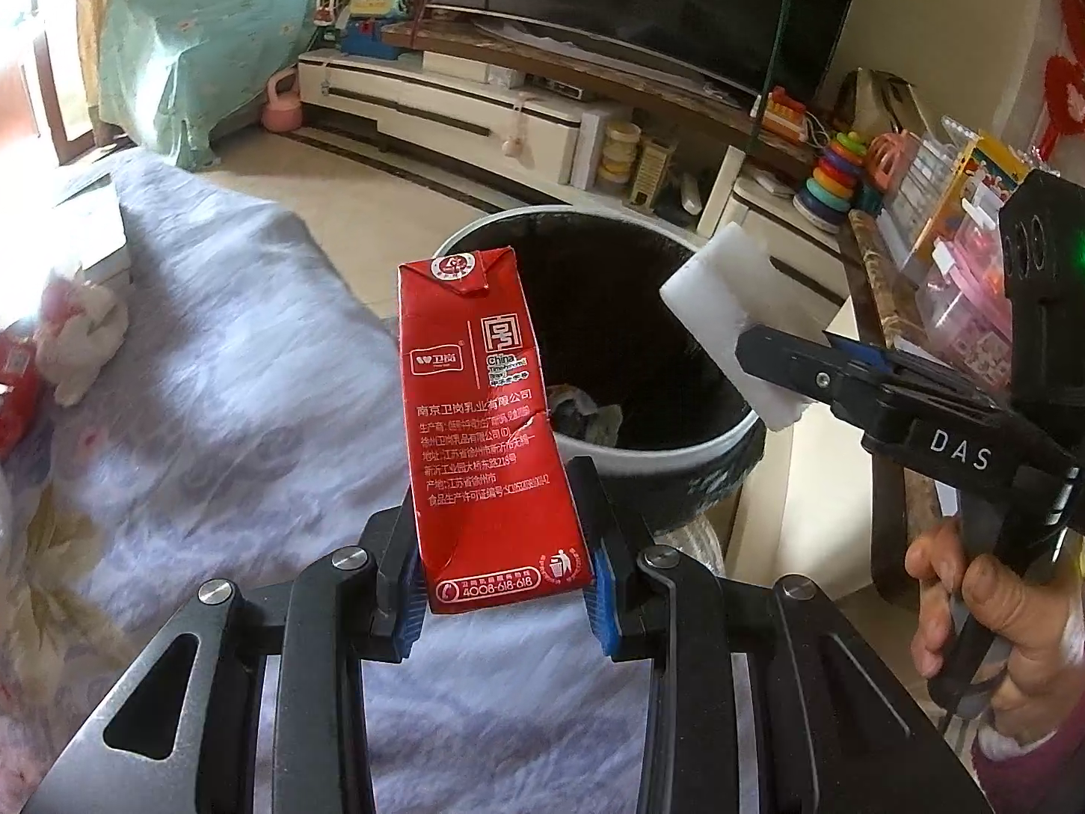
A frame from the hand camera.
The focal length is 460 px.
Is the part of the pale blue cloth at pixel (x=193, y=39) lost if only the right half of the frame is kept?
Yes
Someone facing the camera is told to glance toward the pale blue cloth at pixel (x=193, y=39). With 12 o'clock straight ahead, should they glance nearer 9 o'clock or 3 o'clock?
3 o'clock
